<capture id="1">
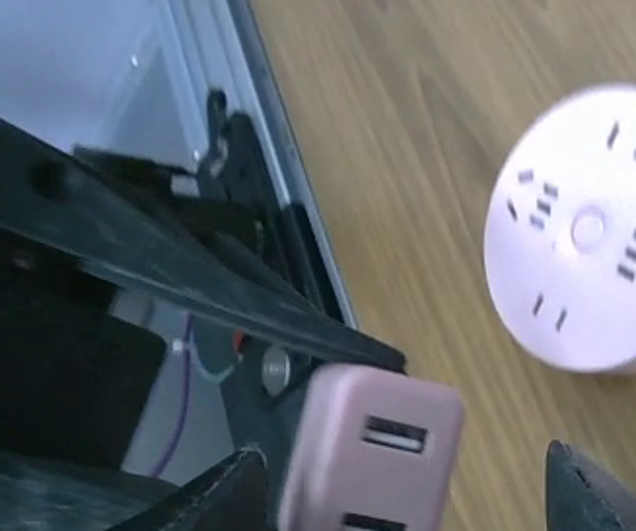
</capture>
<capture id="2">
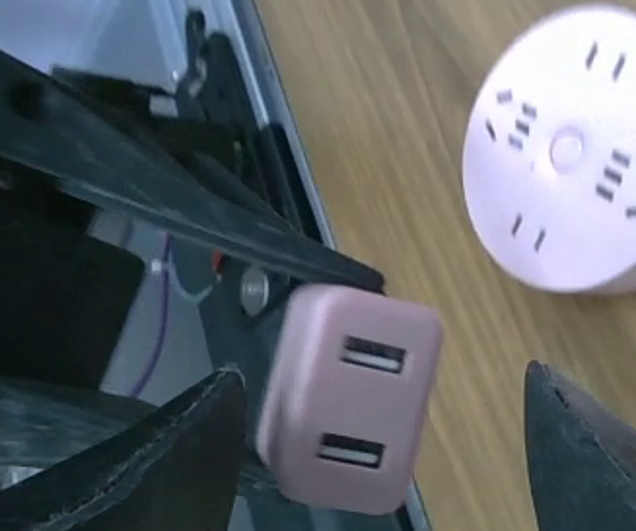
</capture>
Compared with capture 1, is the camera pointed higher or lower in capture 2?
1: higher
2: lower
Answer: 2
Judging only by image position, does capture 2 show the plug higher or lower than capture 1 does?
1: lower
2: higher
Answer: 2
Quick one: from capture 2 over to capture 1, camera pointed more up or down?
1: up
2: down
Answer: 1
